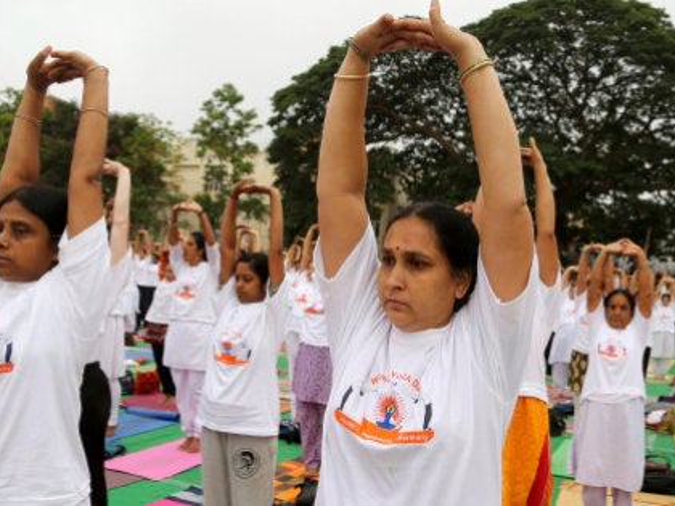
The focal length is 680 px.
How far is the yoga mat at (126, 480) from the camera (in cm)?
584.6
